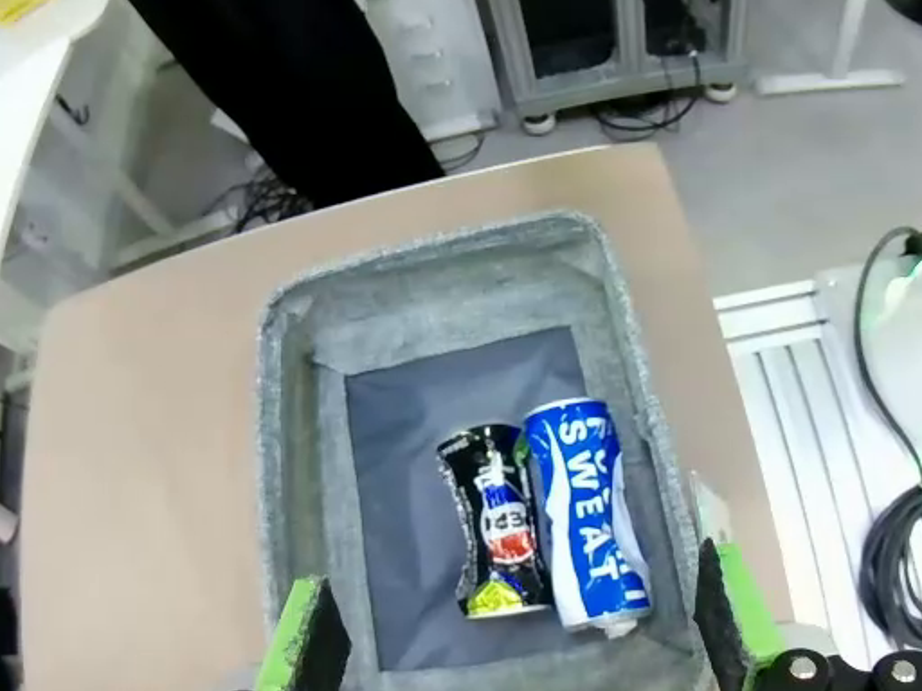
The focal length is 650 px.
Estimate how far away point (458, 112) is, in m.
1.613
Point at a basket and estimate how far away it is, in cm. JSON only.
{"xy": [449, 283], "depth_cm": 42.8}
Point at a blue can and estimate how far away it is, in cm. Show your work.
Location: (589, 537)
Edge pixels: (569, 400), (609, 636)
Size in the image = sqrt((609 - 569)^2 + (636 - 400)^2) = 239 px
Actual size: about 13.2 cm
Depth = focal length * actual size / size in the image = 650 * 13.2 / 239 = 35.9 cm
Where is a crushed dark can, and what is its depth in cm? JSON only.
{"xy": [496, 524], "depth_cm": 35.2}
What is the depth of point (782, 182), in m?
1.441
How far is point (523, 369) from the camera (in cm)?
42.7
